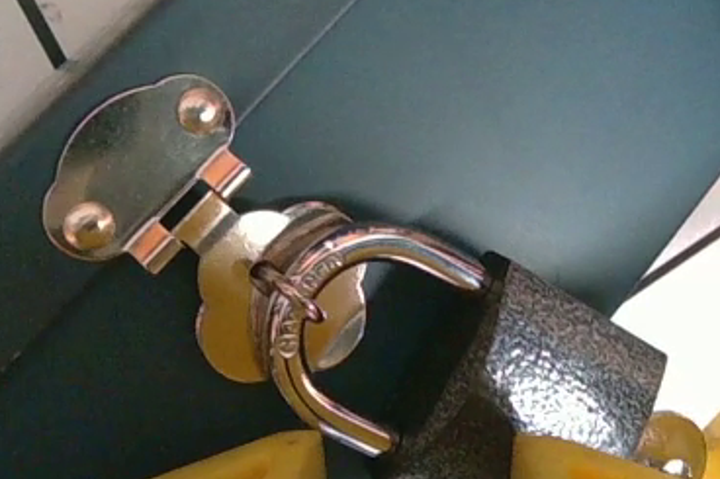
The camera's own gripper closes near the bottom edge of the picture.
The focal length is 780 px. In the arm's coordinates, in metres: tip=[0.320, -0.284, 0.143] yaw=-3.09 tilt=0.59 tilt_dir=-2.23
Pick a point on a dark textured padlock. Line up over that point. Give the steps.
Dark textured padlock: pixel (539, 391)
Where the gripper would land: (418, 471)
Error right in the picture ≈ 0.014 m
Error up in the picture ≈ 0.010 m
Picture right, in the arm's axes = (cos(yaw), sin(yaw)) = (cos(-3.09), sin(-3.09)) = (-0.999, -0.052)
Picture up, in the arm's axes = (-sin(yaw), cos(yaw)) = (0.052, -0.999)
Move = error right × picture right + error up × picture up = 0.014 × (-0.999, -0.052) + 0.010 × (0.052, -0.999) = (-0.013, -0.011) m
New position = tip + move = (0.320, -0.284) + (-0.013, -0.011) = (0.307, -0.295) m
Distance to move = √((-0.013)² + (-0.011)²) = 0.017 m
Lined up to begin with (within 0.02 m)? 0.017 < 0.02, so yes
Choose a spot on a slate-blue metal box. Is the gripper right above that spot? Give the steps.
Slate-blue metal box: pixel (529, 49)
Where the gripper would land: (418, 471)
Error right in the picture ≈ 0.018 m
Error up in the picture ≈ 0.053 m
Picture right, in the arm's axes = (cos(yaw), sin(yaw)) = (cos(-3.09), sin(-3.09)) = (-0.999, -0.052)
Picture up, in the arm's axes = (-sin(yaw), cos(yaw)) = (0.052, -0.999)
Move = error right × picture right + error up × picture up = 0.018 × (-0.999, -0.052) + 0.053 × (0.052, -0.999) = (-0.015, -0.054) m
New position = tip + move = (0.320, -0.284) + (-0.015, -0.054) = (0.305, -0.338) m
Distance to move = √((-0.015)² + (-0.054)²) = 0.056 m
Lined up (within 0.02 m)? 0.056 ≥ 0.02, so no
